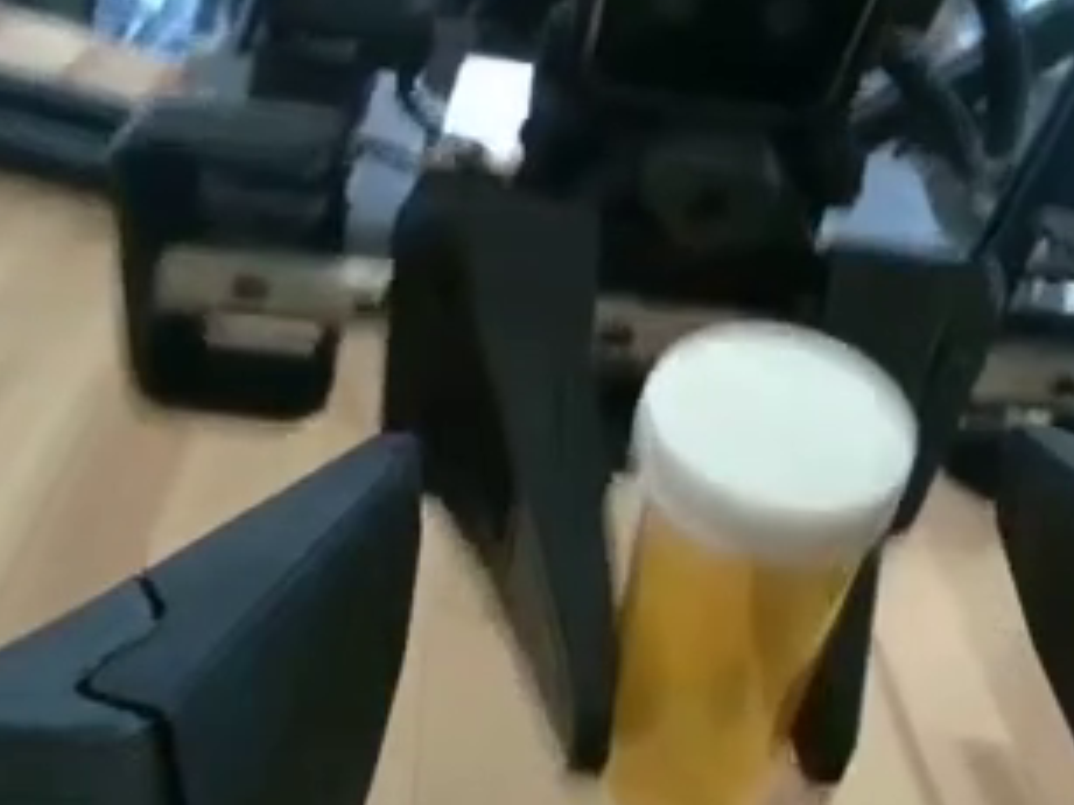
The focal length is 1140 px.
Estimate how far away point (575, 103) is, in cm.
19.2
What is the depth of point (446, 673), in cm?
35.1
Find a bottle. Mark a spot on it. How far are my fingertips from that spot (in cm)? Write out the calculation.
Where the fingertips would meet: at (711, 482), depth ≈ 11.0 cm
Bottle: at (743, 561), depth ≈ 10.1 cm
Ahead = object depth - fingertip depth = 10.1 - 11.0 = -0.9 cm
Right of the fingertips ≈ 0.2 cm
Down from the fingertips ≈ 0.6 cm
Straight-line distance = √(ahead² + right² + down²) = √((-0.9)² + 0.2² + 0.6²) = 1.1 cm
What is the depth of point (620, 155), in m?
0.19
